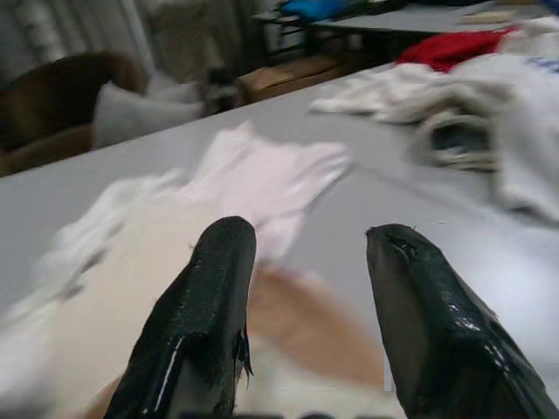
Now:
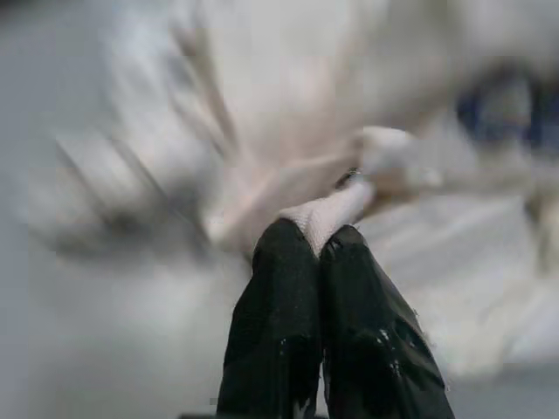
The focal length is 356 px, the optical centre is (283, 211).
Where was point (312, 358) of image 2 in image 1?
on the gripper
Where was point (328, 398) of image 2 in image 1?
on the gripper
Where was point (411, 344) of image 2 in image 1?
on the gripper
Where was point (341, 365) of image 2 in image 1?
on the gripper
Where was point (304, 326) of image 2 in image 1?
on the gripper
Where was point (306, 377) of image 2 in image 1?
on the gripper
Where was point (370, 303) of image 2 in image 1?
on the gripper
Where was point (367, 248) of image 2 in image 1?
on the gripper
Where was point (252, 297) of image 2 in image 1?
on the gripper
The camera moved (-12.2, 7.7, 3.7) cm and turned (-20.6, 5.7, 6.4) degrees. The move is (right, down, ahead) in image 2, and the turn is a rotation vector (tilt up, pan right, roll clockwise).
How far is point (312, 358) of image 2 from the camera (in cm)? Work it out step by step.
Match in image 1: it moves with the camera, so can't triangulate
Depth by eye ≈ 6.2 cm
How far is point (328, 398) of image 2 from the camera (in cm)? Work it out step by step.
Match in image 1: it moves with the camera, so can't triangulate
Depth by eye ≈ 6.6 cm
